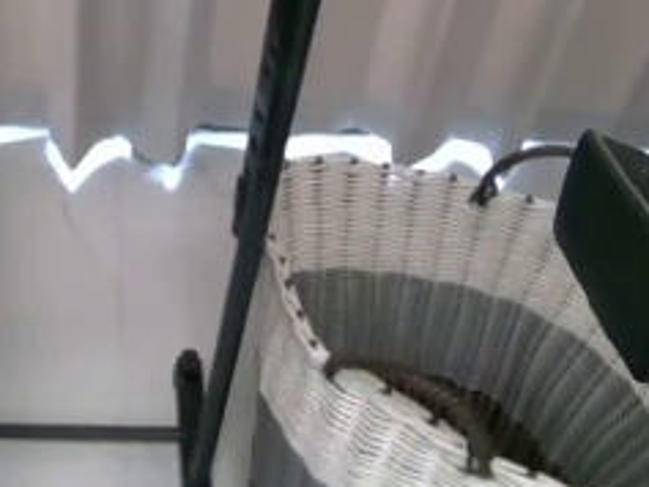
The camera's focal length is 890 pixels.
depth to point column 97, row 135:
152 centimeters
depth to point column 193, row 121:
155 centimeters
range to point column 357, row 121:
169 centimeters
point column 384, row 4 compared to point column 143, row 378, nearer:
Point column 143, row 378
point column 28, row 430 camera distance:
110 centimeters
